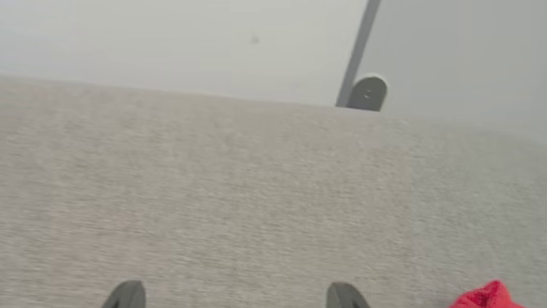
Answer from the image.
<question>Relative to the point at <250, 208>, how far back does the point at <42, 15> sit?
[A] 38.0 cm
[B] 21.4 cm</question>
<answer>B</answer>
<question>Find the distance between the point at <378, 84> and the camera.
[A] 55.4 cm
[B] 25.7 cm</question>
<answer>A</answer>
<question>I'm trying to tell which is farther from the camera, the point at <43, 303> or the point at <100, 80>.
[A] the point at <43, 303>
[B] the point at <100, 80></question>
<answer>B</answer>
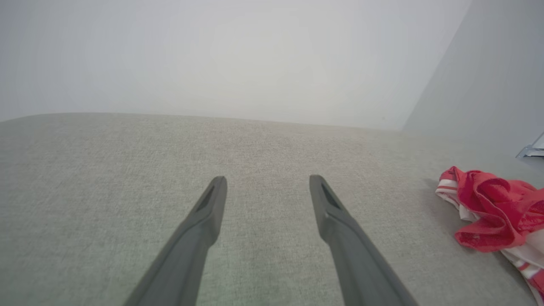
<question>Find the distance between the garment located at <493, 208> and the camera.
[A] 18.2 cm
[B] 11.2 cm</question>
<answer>A</answer>
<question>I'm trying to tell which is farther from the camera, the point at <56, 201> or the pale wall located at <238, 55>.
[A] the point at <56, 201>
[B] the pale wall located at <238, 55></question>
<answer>B</answer>
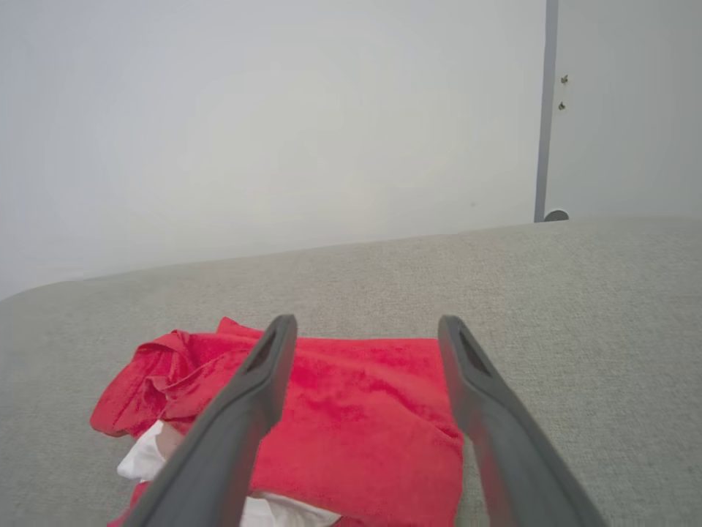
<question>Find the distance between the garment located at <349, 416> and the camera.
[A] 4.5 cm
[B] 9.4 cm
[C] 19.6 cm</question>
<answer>C</answer>
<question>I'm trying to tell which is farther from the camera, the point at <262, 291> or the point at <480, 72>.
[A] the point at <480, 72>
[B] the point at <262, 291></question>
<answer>A</answer>
